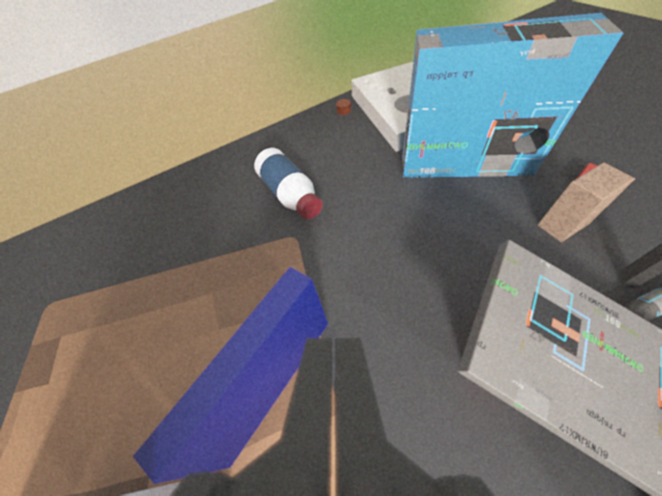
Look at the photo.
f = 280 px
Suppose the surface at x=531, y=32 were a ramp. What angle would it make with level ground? 0 deg
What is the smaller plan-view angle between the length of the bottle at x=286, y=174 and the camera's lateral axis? 55 deg
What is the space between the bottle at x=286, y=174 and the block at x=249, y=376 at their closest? 4.5 inches
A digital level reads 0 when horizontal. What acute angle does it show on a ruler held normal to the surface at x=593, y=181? 90 deg
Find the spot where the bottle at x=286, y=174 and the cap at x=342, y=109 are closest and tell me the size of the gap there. 6.0 inches
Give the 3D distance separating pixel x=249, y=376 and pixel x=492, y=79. 13.2 inches
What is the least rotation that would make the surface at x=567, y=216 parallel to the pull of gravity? 0 deg
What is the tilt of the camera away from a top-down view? 35 deg
